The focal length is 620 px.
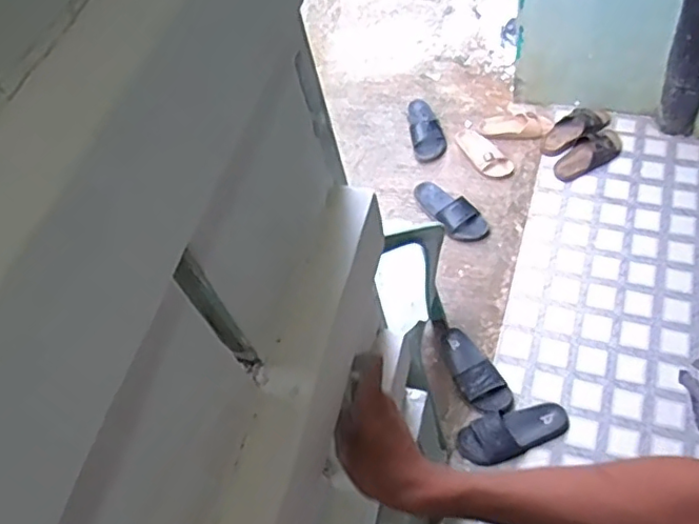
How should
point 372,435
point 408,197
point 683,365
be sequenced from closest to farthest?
point 372,435
point 683,365
point 408,197

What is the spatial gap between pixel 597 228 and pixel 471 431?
779 millimetres

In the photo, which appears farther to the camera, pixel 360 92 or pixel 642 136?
pixel 360 92

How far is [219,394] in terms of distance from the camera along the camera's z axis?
413 mm

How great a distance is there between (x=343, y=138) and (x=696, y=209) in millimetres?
1209

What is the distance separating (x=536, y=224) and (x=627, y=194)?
1.086ft

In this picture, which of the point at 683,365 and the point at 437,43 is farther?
the point at 437,43

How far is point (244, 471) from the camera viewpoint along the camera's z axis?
1.454 ft

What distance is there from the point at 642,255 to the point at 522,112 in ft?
2.26

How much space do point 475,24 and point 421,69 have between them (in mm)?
355

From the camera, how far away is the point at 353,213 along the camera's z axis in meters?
0.54

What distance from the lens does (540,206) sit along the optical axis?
76.25 inches

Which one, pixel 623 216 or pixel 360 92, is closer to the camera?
pixel 623 216

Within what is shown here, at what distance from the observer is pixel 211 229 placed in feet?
1.13

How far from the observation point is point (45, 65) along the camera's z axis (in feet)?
0.79

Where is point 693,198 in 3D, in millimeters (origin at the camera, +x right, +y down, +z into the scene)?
(1099, -204, 1883)

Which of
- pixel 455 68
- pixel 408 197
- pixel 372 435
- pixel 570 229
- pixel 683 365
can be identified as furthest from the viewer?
pixel 455 68

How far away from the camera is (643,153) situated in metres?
2.00

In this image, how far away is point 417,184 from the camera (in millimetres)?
2087

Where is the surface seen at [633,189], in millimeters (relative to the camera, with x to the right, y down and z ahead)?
(931, -236, 1951)

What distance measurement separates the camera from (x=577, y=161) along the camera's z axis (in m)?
2.00

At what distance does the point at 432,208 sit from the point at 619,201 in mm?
602

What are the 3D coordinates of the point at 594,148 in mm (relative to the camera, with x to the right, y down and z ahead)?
(816, -376, 1994)
